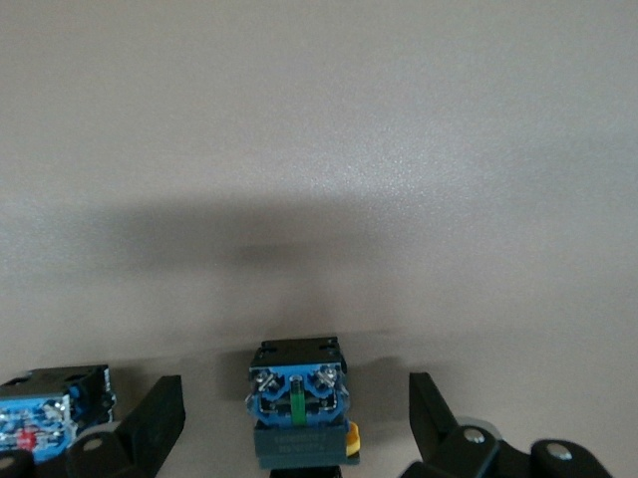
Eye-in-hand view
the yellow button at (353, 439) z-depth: 14.6 cm
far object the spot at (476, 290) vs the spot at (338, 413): The spot at (476, 290)
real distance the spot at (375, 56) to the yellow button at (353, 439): 15.1 cm
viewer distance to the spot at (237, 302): 16.2 cm
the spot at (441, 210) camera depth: 16.0 cm
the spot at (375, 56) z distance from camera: 15.4 cm
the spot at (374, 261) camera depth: 16.1 cm
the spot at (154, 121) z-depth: 15.6 cm
